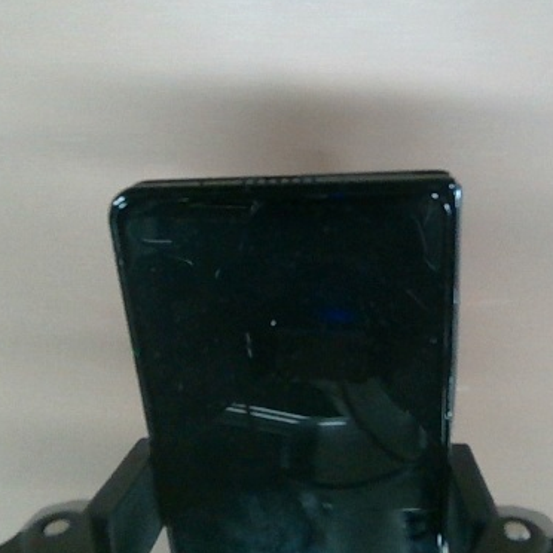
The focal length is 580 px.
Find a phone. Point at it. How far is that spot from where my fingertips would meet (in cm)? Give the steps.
Where the fingertips would meet: at (309, 464), depth ≈ 16.4 cm
Phone: at (292, 301), depth ≈ 12.1 cm
Forward = object depth - fingertip depth = 12.1 - 16.4 = -4.3 cm
Right of the fingertips ≈ -0.1 cm
Down from the fingertips ≈ -5.0 cm
Distance = √(forward² + right² + down²) = √((-4.3)² + (-0.1)² + (-5.0)²) = 6.6 cm
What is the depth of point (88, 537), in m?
0.111
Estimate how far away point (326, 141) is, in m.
0.221
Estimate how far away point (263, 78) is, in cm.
21.3
